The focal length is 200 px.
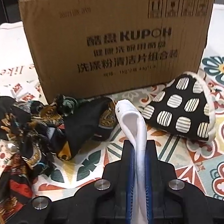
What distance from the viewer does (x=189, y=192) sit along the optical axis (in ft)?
0.221

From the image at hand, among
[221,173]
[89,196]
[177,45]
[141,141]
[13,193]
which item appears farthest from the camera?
[177,45]

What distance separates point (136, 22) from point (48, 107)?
0.139 meters

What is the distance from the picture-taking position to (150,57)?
0.245m

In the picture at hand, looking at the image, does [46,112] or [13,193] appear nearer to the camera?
[13,193]

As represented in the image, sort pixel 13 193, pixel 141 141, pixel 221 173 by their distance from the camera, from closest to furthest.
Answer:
pixel 141 141
pixel 13 193
pixel 221 173

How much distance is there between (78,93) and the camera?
0.265 metres

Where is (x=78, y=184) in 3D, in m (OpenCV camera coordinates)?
(-0.037, 0.077, 0.202)

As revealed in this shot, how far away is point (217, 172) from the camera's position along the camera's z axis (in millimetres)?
194

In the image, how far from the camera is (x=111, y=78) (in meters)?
0.260

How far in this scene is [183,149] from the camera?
22.0cm

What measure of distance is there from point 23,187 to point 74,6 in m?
0.185

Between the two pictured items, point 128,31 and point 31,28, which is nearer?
point 31,28

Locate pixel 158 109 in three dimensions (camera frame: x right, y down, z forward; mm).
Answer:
(53, -2, 228)

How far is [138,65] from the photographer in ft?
0.824

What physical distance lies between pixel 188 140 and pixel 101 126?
0.342 ft

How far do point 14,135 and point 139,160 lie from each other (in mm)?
190

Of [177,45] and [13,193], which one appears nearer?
[13,193]

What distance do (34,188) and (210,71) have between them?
313mm

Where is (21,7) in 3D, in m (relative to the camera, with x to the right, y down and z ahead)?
(-0.094, -0.101, 0.167)

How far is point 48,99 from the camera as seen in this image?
0.260m

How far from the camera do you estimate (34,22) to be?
0.180 meters

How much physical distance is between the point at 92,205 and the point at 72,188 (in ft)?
0.479
